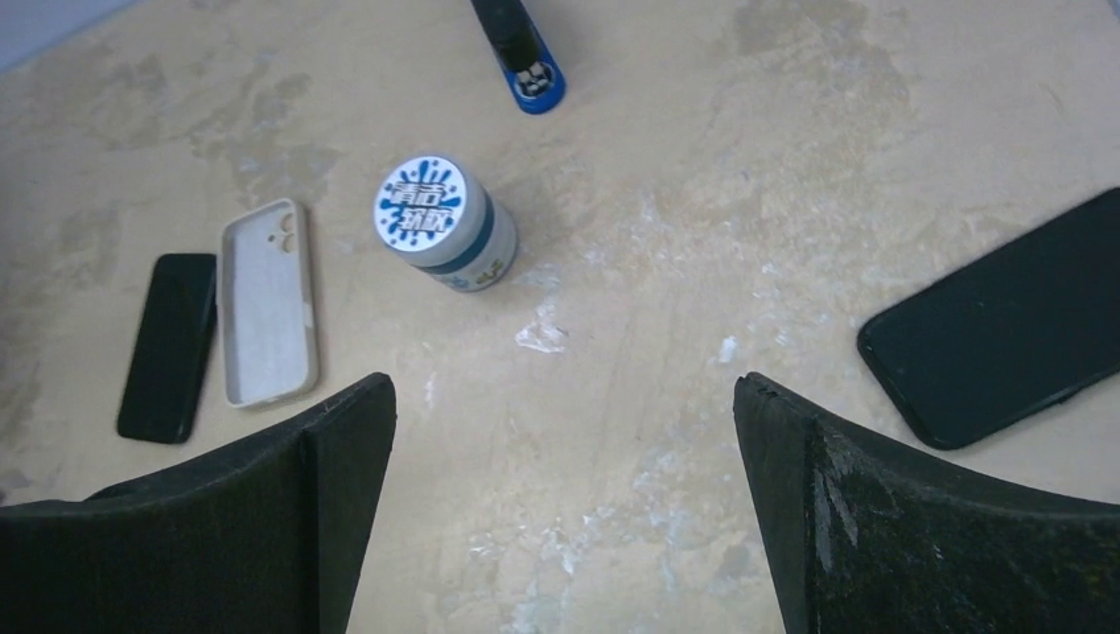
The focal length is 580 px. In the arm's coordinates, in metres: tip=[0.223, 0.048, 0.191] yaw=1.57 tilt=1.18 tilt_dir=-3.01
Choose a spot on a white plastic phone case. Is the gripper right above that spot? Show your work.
White plastic phone case: at (266, 313)
Where the gripper would land: (667, 435)
Error right in the image ≈ -0.290 m
Error up in the image ≈ 0.094 m
Image right, in the arm's axes = (cos(yaw), sin(yaw)) = (cos(1.57), sin(1.57)) = (0.001, 1.000)
Image up, in the arm's axes = (-sin(yaw), cos(yaw)) = (-1.000, 0.001)
Move = error right · image right + error up · image up = -0.290 · (0.001, 1.000) + 0.094 · (-1.000, 0.001) = (-0.094, -0.290) m
Target = tip + move = (0.223, 0.048) + (-0.094, -0.290) = (0.129, -0.242) m
Length of the move = √((-0.094)² + (-0.290)²) = 0.305 m
Lined up (within 0.02 m)? 0.305 ≥ 0.02, so no
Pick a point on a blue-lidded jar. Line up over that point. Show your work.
Blue-lidded jar: at (445, 227)
Where the gripper would land: (667, 435)
Error right in the image ≈ -0.104 m
Error up in the image ≈ 0.108 m
Image right, in the arm's axes = (cos(yaw), sin(yaw)) = (cos(1.57), sin(1.57)) = (0.001, 1.000)
Image up, in the arm's axes = (-sin(yaw), cos(yaw)) = (-1.000, 0.001)
Move = error right · image right + error up · image up = -0.104 · (0.001, 1.000) + 0.108 · (-1.000, 0.001) = (-0.108, -0.104) m
Target = tip + move = (0.223, 0.048) + (-0.108, -0.104) = (0.115, -0.056) m
Length of the move = √((-0.108)² + (-0.104)²) = 0.150 m
Already lined up (within 0.02 m)? 0.150 ≥ 0.02, so no
